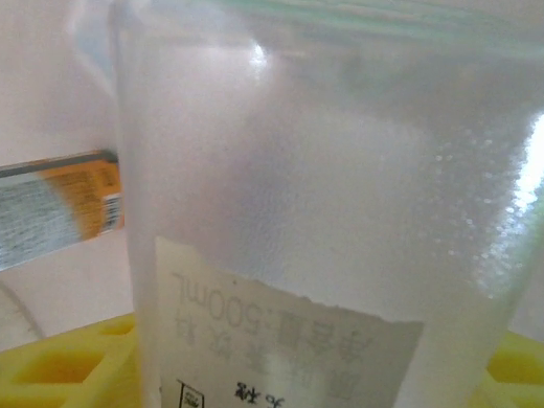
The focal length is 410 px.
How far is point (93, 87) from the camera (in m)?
0.25
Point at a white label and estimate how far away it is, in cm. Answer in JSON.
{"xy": [277, 362], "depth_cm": 5.3}
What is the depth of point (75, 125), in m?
0.27
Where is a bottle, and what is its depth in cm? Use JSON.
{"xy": [15, 213], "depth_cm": 19.5}
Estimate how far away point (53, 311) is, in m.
0.36
